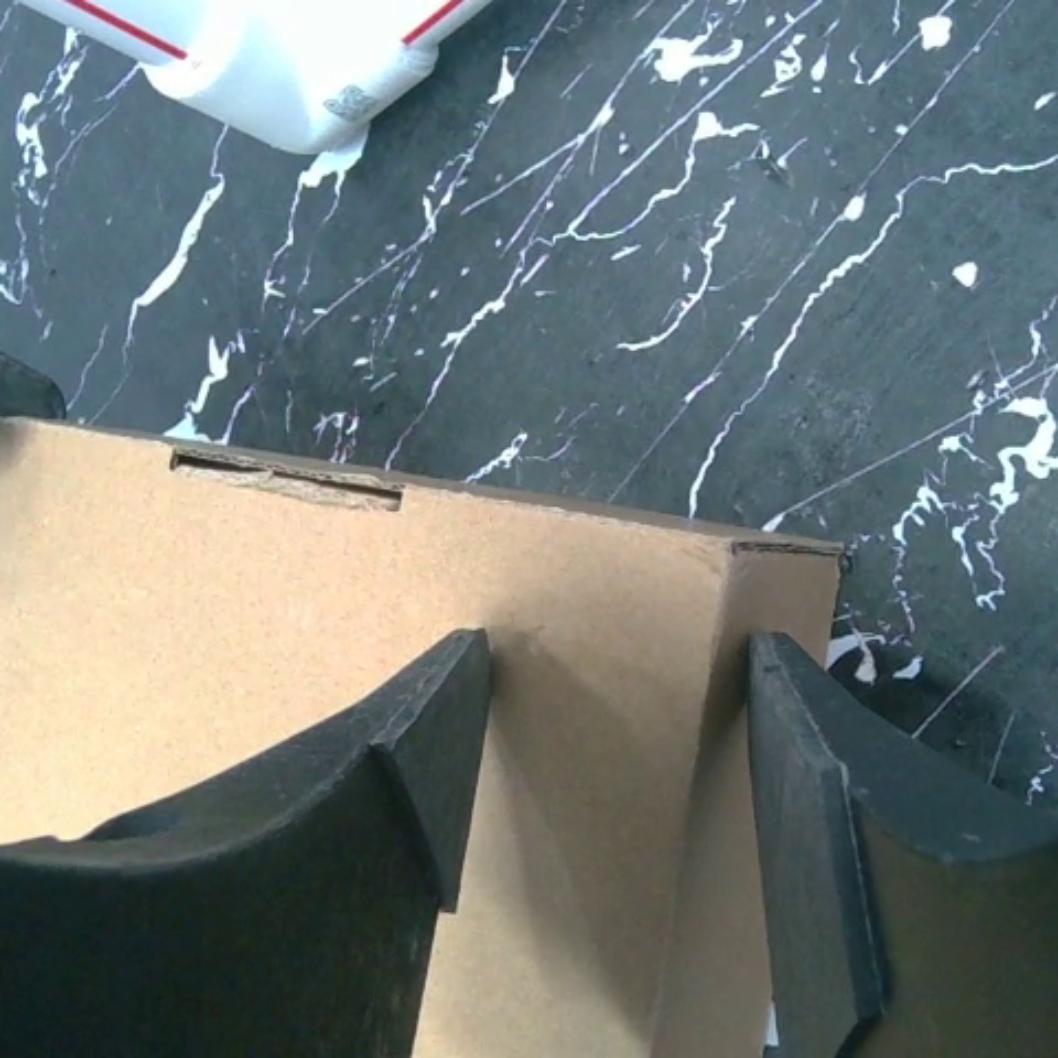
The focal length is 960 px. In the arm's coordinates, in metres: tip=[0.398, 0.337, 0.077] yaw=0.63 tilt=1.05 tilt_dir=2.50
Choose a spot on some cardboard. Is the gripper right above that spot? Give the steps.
Cardboard: pixel (197, 589)
Going straight down, the gripper lands at: (612, 651)
Error right in the picture: about -0.089 m
Error up in the picture: about 0.012 m
Picture right, in the arm's axes = (cos(yaw), sin(yaw)) = (cos(0.63), sin(0.63)) = (0.808, 0.589)
Picture up, in the arm's axes = (-sin(yaw), cos(yaw)) = (-0.589, 0.808)
Move = error right * picture right + error up * picture up = -0.089 * (0.808, 0.589) + 0.012 * (-0.589, 0.808) = (-0.079, -0.043) m
New position = tip + move = (0.398, 0.337) + (-0.079, -0.043) = (0.319, 0.294) m
Distance to move = sqrt((-0.079)^2 + (-0.043)^2) = 0.090 m
Lined up (within 0.02 m)? 0.090 >= 0.02, so no
